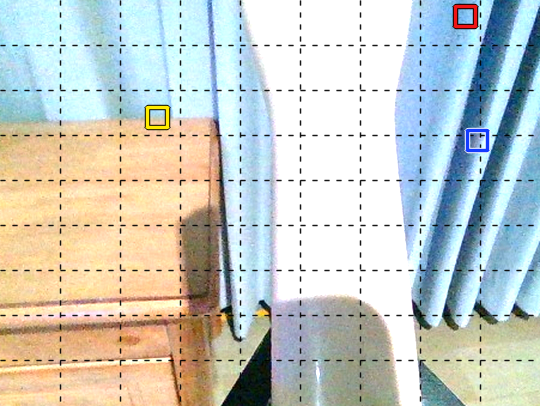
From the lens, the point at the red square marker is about 70.9 cm away.
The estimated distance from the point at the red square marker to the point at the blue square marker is 21.0 cm.
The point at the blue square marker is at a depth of 81.5 cm.
